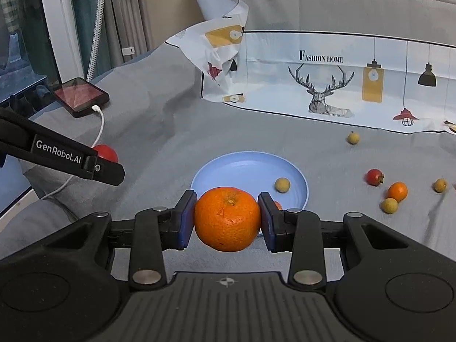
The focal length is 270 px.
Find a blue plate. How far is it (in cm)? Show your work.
Pixel: (249, 171)
Opposite edges: (198, 171), (307, 185)
Size in pixels = √((307 − 198)² + (185 − 171)²) = 110 px
True size ≈ 19.3 cm
Distance from the camera = focal length × true size / size in pixels = 270 × 19.3 / 110 = 47.4 cm
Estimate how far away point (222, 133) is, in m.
0.632
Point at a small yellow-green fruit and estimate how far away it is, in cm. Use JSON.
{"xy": [282, 184], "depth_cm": 45.2}
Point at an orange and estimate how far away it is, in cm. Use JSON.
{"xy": [227, 215], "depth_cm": 11.5}
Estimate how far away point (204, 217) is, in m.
0.118
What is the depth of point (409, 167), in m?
0.466
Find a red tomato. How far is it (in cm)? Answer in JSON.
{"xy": [375, 177], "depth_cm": 44.1}
